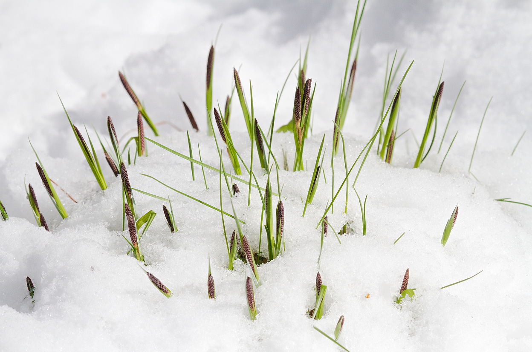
width of the small green sprout @ [430, 126] in scene (centimetres):
0.5
shallower of the small green sprout @ [430, 126] and the dark brown spike @ [131, 225]:
dark brown spike
bigger (the small green sprout @ [430, 126] or the dark brown spike @ [131, 225]):
small green sprout
